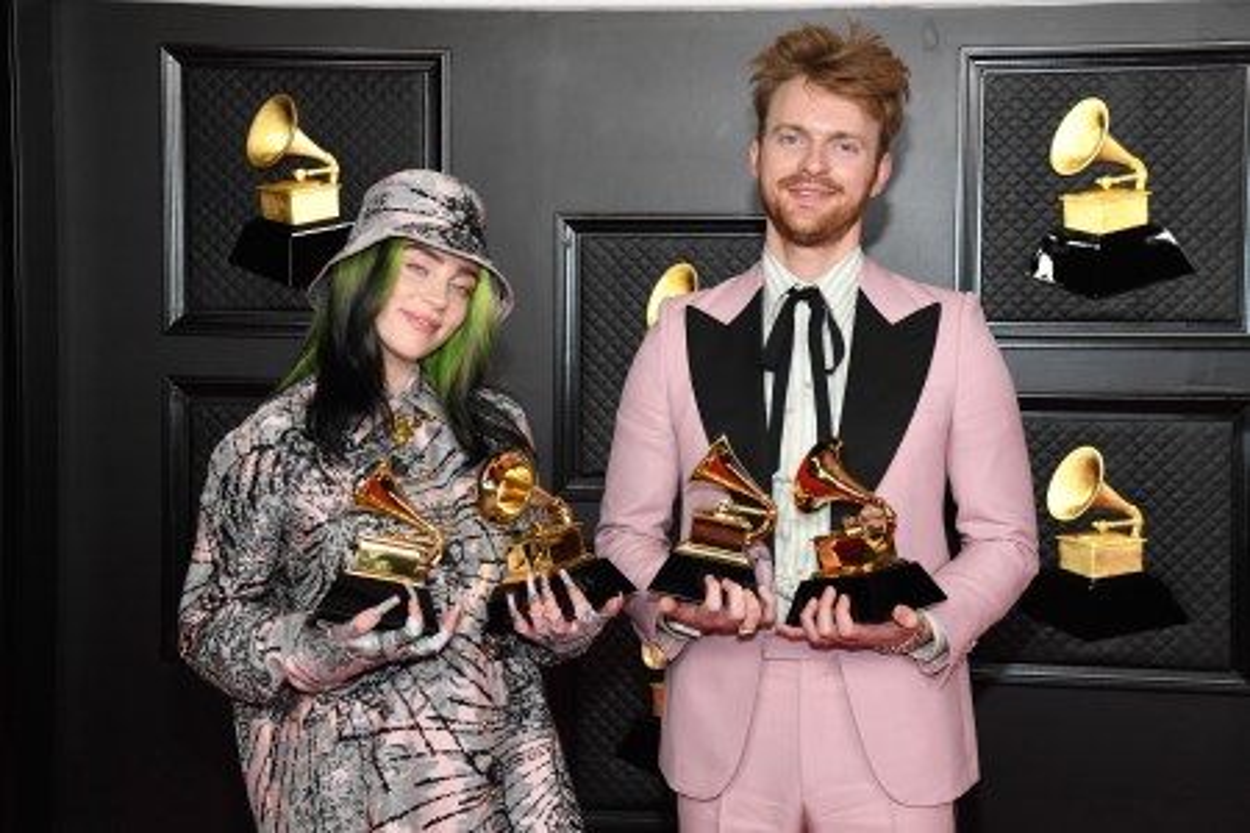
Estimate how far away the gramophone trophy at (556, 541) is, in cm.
251.6
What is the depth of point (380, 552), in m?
2.373
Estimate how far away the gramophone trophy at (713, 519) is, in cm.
250.6
